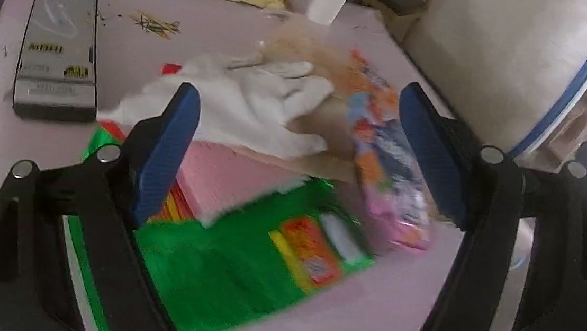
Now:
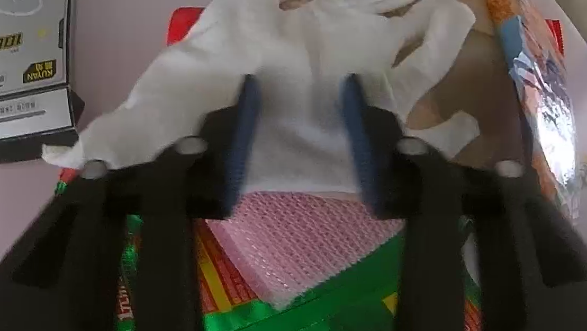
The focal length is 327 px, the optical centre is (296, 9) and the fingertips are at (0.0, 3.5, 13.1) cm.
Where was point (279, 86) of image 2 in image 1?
[222, 99]
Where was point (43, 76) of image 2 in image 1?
[79, 75]
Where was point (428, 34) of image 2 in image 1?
[303, 89]
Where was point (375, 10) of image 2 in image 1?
[278, 74]
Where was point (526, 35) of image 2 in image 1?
[371, 102]
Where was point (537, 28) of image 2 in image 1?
[388, 104]
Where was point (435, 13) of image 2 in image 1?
[309, 81]
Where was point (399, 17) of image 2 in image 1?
[290, 79]
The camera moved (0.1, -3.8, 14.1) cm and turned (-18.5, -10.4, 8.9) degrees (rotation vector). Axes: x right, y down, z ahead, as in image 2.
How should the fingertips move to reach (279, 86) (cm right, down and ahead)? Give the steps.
Same point in image 1: (222, 99)
Lens distortion: small
With the camera's turn undone = (222, 99) rotated by (18.5, 10.4, -8.9) degrees = (290, -4)
Parallax in y = -4 - 86 = -90 px
Pixels from centre = -4 - 9 = -13 px
Depth = (focal length * move down - pixels from centre * move ahead) / parallax = (327 * (-3.8) - (-13) * 14.1) / (-90) = (-1242.6 - (-183.3)) / (-90) = -1059.3 / (-90) = 11.8 cm
Right of the camera = (x - centre x) * depth / focal length = (279 - 296) * 11.8 / 327 = -0.6 cm
Down from the camera = (y - centre y) * depth / focal length = (86 - 9) * 11.8 / 327 = 2.8 cm
From the fingertips = (right, down, depth) - fingertips = (-0.6, 2.8, 11.8) - (0.0, 3.5, 13.1) = (-0.6, -0.7, -1.3) cm
Between the fingers? yes
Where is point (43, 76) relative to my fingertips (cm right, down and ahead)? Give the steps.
Same point in image 1: (79, 75)
Lens distortion: too large to triangulate
Depth by eye ~ 14.2 cm
Right of the camera ~ -14.4 cm
Down from the camera ~ 3.8 cm
From the fingertips = (right, down, depth) - fingertips = (-14.4, 3.8, 14.2) - (0.0, 3.5, 13.1) = (-14.4, 0.3, 1.1) cm
Between the fingers? no
